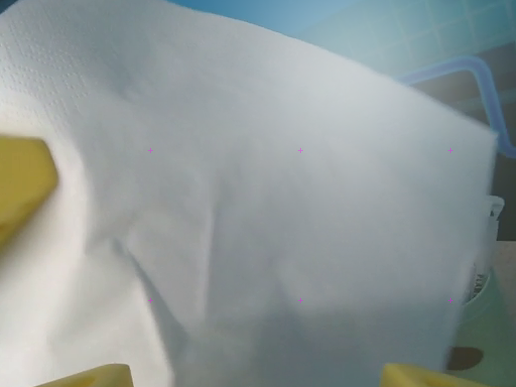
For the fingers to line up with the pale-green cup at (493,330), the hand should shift 241 mm right.
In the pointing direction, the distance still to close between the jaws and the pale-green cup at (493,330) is 242 mm.
